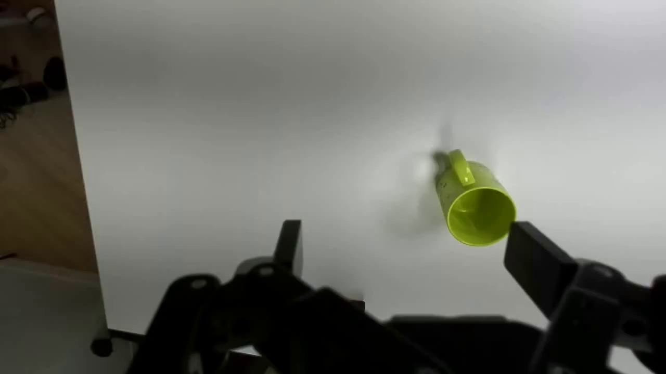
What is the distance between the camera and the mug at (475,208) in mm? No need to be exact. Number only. 554
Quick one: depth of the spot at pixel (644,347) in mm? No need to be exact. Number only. 114
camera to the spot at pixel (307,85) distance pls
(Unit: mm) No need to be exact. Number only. 529
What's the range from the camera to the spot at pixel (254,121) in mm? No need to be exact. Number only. 560
